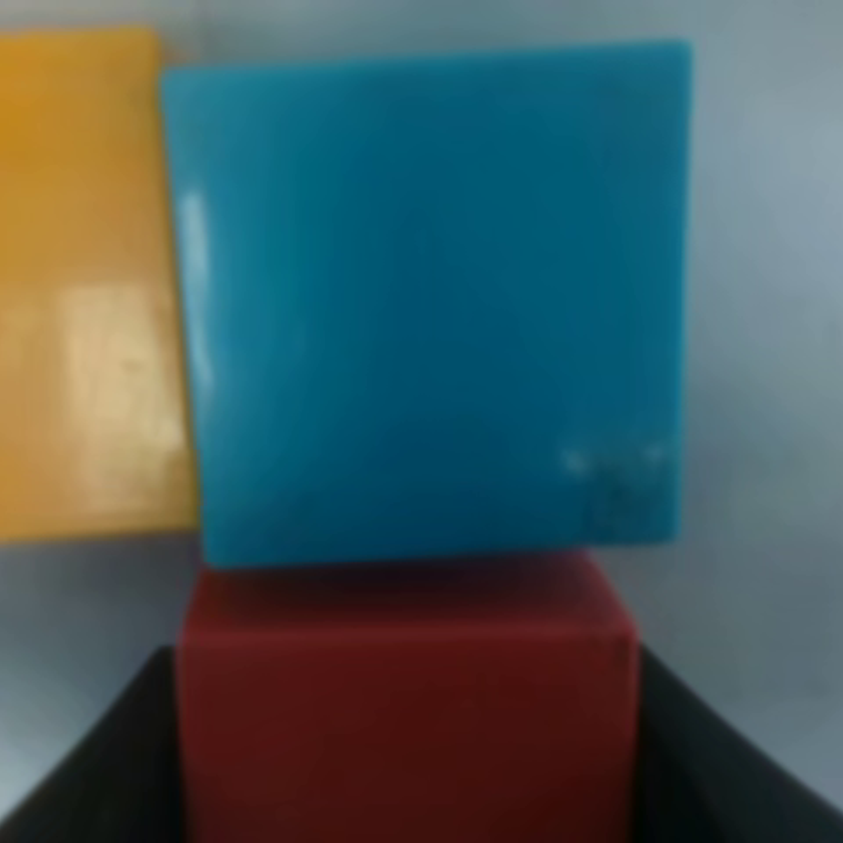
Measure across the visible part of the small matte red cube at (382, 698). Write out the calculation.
Physical size ≈ 4.4 cm
Edge pixels: (178, 698), (636, 698)
Size in pixels = 636 - 178 = 458 px
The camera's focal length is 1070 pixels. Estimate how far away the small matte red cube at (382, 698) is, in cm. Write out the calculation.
Distance from the camera = focal length * physical size / size in pixels = 1070 * 4.4 / 458 = 10.3 cm
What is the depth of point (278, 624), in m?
0.102
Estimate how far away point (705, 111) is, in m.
0.118
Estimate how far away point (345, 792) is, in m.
0.104
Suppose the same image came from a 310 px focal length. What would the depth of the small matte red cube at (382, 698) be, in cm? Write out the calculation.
Distance from the camera = focal length * physical size / size in pixels = 310 * 4.4 / 458 = 3.0 cm
